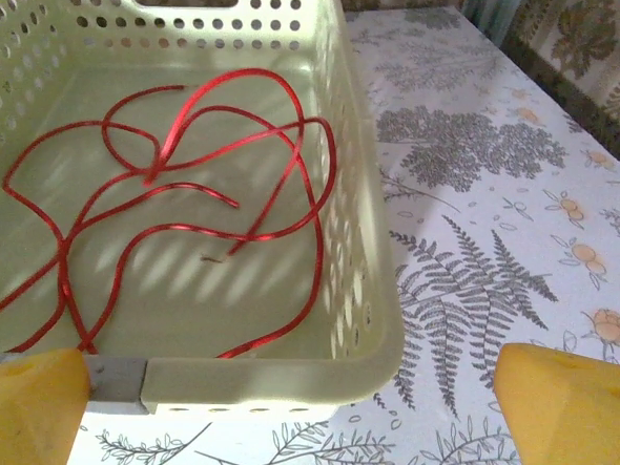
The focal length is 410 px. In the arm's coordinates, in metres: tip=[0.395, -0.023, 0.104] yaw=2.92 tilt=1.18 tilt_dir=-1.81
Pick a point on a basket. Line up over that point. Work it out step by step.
Basket: at (54, 42)
Where the gripper would land: (291, 382)
Error right in the image ~ -0.164 m
Error up in the image ~ 0.255 m
Image right, in the arm's axes = (cos(yaw), sin(yaw)) = (cos(2.92), sin(2.92)) = (-0.976, 0.220)
Image up, in the arm's axes = (-sin(yaw), cos(yaw)) = (-0.220, -0.976)
Move = error right * image right + error up * image up = -0.164 * (-0.976, 0.220) + 0.255 * (-0.220, -0.976) = (0.104, -0.285) m
Goal = tip + move = (0.395, -0.023) + (0.104, -0.285) = (0.499, -0.308) m
Length of the move = sqrt(0.104**2 + (-0.285)**2) = 0.303 m
Lined up to begin with (within 0.02 m)? 0.303 >= 0.02, so no
